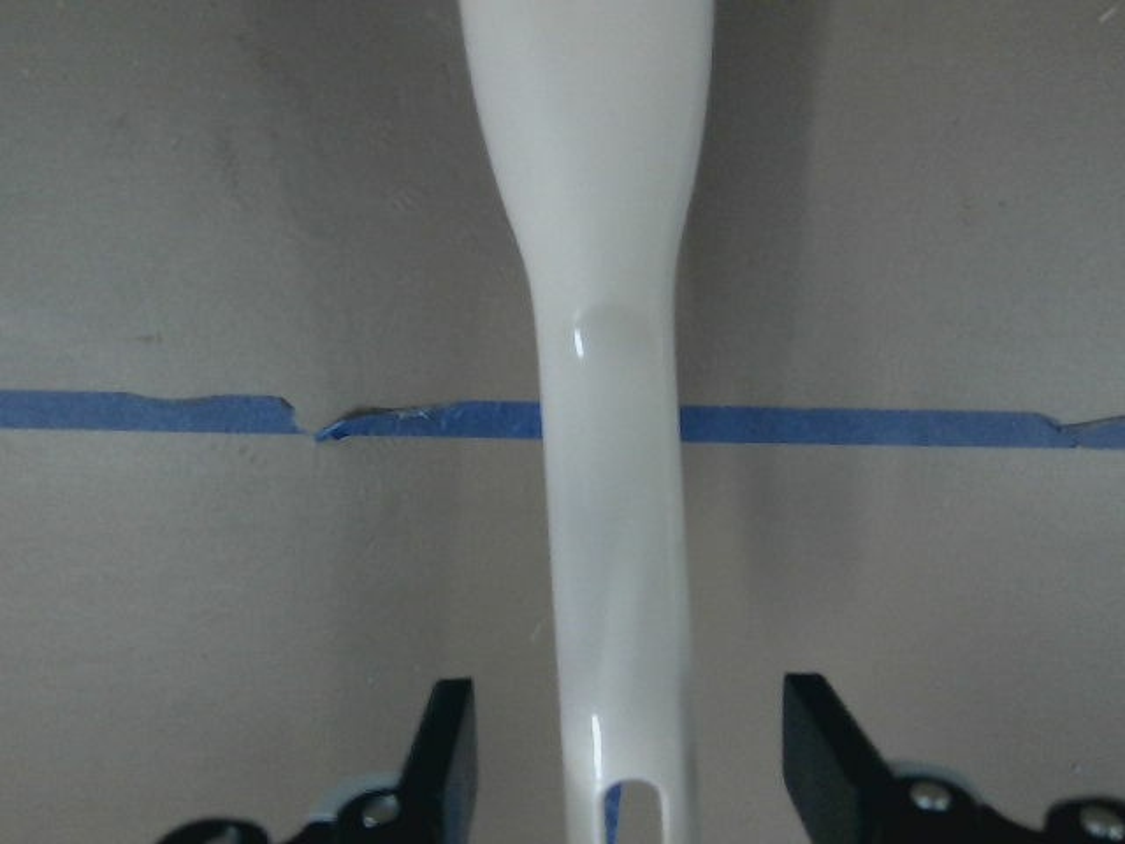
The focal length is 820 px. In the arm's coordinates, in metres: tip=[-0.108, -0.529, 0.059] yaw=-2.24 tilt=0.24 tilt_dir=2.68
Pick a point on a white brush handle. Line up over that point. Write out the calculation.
White brush handle: at (609, 352)
Spot straight below the gripper: (626, 718)
Error right in the picture ≈ -0.003 m
Error up in the picture ≈ 0.074 m
Picture right, in the arm's axes = (cos(yaw), sin(yaw)) = (cos(-2.24), sin(-2.24)) = (-0.620, -0.784)
Picture up, in the arm's axes = (-sin(yaw), cos(yaw)) = (0.784, -0.620)
Move = error right * picture right + error up * picture up = -0.003 * (-0.620, -0.784) + 0.074 * (0.784, -0.620) = (0.060, -0.044) m
Goal = tip + move = (-0.108, -0.529) + (0.060, -0.044) = (-0.048, -0.573) m
Length of the move = sqrt(0.060^2 + (-0.044)^2) = 0.074 m
Lined up to begin with (within 0.02 m)? 0.074 >= 0.02, so no
